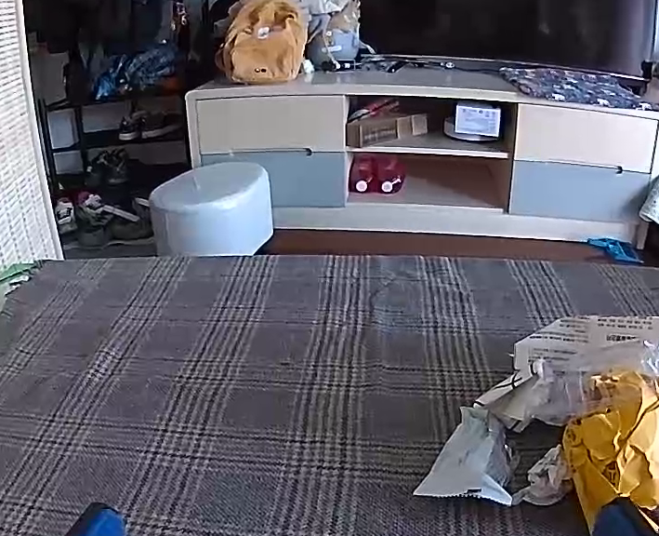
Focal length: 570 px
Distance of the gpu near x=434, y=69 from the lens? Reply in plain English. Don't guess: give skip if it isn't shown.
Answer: skip
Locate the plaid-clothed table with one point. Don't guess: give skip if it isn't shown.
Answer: x=224, y=416
